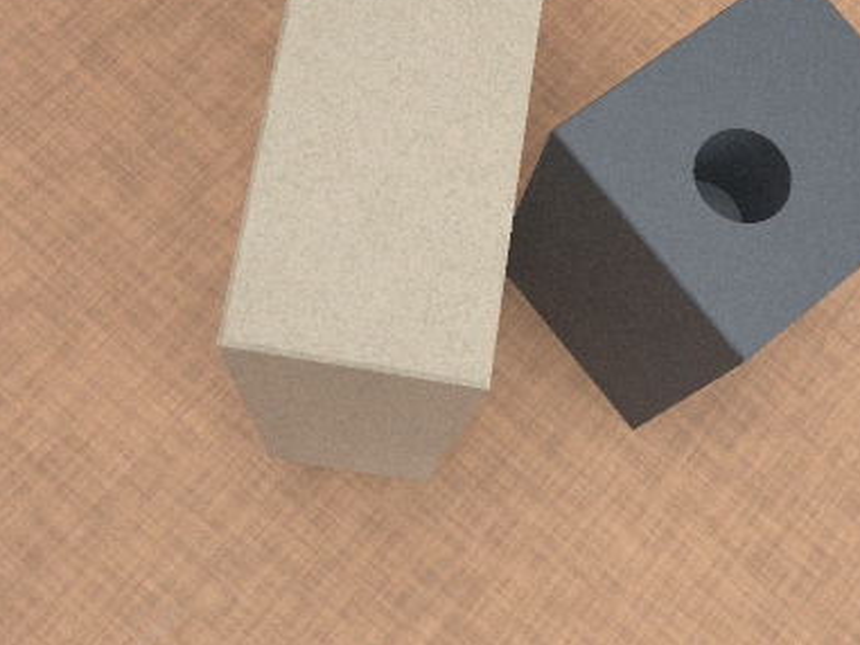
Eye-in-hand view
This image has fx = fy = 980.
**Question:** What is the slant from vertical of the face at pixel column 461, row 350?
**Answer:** about 90°

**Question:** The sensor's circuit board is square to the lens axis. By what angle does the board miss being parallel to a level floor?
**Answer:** about 17°

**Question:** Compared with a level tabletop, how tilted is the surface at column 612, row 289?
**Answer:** about 90°

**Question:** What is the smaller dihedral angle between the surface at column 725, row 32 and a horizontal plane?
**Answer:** about 0°

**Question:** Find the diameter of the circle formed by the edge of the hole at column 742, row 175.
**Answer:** about 2 centimetres

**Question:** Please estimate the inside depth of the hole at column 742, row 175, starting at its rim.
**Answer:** about 2 centimetres

